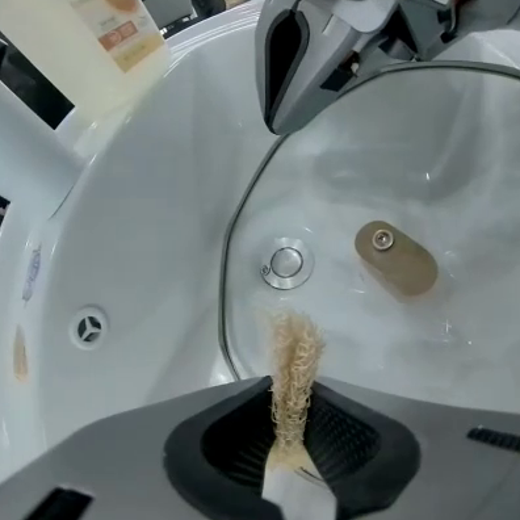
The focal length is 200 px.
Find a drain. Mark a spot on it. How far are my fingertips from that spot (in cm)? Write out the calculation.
Where the fingertips would meet: at (297, 371), depth ≈ 11.0 cm
Drain: at (288, 261), depth ≈ 21.2 cm
Ahead = object depth - fingertip depth = 21.2 - 11.0 = 10.2 cm
Right of the fingertips ≈ -0.3 cm
Down from the fingertips ≈ -7.3 cm
Distance = sqrt(ahead^2 + right^2 + down^2) = sqrt(10.2^2 + (-0.3)^2 + (-7.3)^2) = 12.5 cm
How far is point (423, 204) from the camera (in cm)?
17.1
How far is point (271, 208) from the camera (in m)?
0.228
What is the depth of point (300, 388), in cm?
8.7
